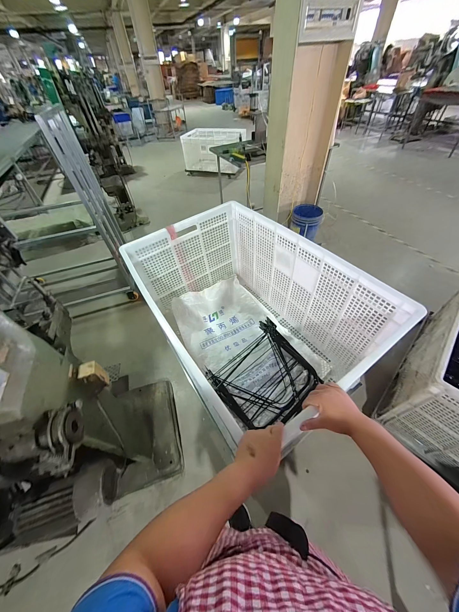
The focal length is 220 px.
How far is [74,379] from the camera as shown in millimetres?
635

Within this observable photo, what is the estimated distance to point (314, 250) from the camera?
86.5 cm

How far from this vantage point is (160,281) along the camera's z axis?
120.0 centimetres

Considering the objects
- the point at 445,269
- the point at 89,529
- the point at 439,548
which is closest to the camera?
the point at 439,548

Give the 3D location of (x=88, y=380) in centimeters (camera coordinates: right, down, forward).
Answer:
(-43.6, 23.1, 67.1)

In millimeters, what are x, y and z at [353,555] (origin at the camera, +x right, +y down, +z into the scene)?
(505, 1015, 881)

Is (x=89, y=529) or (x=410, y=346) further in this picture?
(x=410, y=346)

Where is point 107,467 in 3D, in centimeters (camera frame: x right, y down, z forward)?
(-38.3, 50.9, 67.9)

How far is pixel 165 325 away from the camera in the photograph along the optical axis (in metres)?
0.700

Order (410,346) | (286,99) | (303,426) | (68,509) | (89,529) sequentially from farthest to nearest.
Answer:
(286,99) → (410,346) → (89,529) → (68,509) → (303,426)

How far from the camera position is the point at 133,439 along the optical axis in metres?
1.020

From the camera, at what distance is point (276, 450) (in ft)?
1.402

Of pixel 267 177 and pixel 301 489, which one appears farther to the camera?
pixel 267 177

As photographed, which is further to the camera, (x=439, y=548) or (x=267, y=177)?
(x=267, y=177)

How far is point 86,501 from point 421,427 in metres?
1.269

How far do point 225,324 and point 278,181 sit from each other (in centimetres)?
136.6

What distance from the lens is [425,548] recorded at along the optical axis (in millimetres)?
307

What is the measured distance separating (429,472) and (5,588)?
152.8 cm

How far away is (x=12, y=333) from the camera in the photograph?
491 millimetres

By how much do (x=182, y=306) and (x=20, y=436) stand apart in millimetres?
832

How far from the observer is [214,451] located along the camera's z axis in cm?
113.6

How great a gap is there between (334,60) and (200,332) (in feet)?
6.124

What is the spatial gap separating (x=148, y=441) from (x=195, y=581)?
3.266 feet
